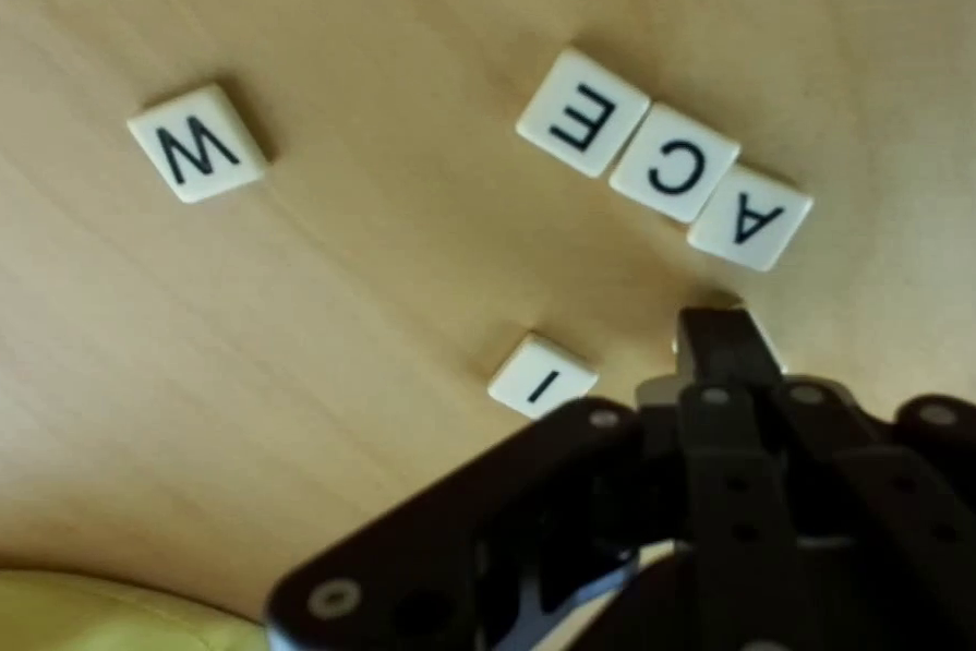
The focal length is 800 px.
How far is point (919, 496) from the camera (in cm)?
9.5
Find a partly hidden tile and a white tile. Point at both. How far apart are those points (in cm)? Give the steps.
Partly hidden tile: pixel (543, 376), depth ~ 17.7 cm
White tile: pixel (194, 140), depth ~ 14.8 cm
Difference in the image plane ~ 7.9 cm
Depth difference = 17.7 - 14.8 = 2.9 cm
Straight-line distance = sqrt(difference in the image plane**2 + depth difference**2) = sqrt(7.9**2 + 2.9**2) = 8.4 cm
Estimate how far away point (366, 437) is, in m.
0.19
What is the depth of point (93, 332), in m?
0.18
